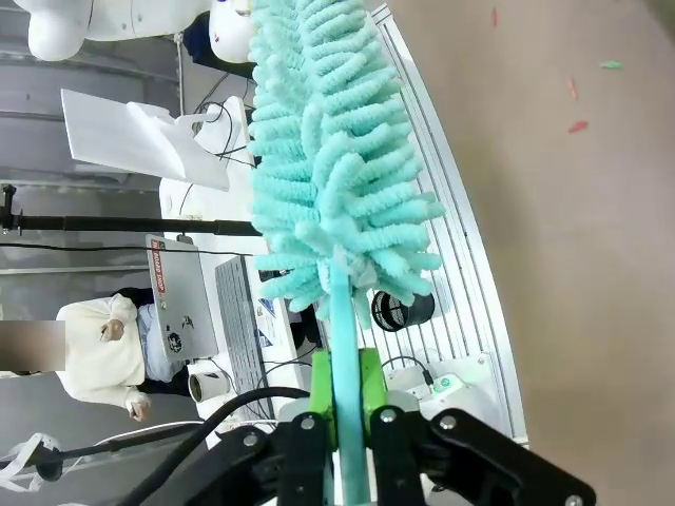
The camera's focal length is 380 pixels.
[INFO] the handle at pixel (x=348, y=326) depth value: 12.7 cm.
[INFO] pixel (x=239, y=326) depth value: 95.7 cm.
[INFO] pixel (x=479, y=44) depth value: 49.5 cm.
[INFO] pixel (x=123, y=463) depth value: 180.2 cm.
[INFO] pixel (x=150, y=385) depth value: 157.8 cm.
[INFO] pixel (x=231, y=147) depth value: 98.6 cm.
